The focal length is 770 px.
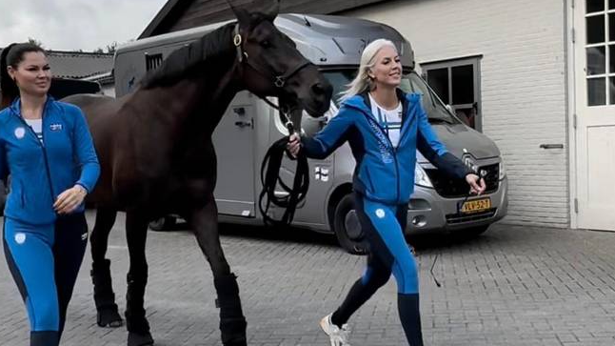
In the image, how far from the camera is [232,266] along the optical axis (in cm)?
924

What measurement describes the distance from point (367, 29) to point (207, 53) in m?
6.02

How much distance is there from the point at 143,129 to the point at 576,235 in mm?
7280

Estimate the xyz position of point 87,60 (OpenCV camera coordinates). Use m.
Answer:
(-13.02, -6.64, 45.65)

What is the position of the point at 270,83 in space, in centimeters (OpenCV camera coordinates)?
(-22, -54, 468)

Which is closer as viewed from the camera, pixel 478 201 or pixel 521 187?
pixel 478 201

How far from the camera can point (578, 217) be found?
1110 cm

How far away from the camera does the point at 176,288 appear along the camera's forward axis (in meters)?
7.89

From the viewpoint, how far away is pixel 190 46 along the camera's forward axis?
5.20m

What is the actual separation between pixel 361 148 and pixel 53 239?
1835 millimetres

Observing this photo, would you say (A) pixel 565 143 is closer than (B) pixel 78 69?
Yes

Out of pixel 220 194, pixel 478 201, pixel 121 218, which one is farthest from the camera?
pixel 121 218

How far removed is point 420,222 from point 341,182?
1.13 meters

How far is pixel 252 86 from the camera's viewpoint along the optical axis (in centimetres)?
482

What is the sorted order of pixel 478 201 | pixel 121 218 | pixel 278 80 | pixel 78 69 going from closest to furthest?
1. pixel 278 80
2. pixel 478 201
3. pixel 121 218
4. pixel 78 69

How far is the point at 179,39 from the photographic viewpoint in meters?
11.8

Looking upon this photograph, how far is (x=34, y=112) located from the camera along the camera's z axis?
12.9ft

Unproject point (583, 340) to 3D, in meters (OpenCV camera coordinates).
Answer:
(1.94, 1.18, 5.38)

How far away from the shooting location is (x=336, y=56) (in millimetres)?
10057

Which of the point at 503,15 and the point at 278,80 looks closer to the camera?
the point at 278,80

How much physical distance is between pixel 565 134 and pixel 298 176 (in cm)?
720

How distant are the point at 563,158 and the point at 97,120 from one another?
7.47 meters

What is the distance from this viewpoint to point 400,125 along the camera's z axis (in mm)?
4621
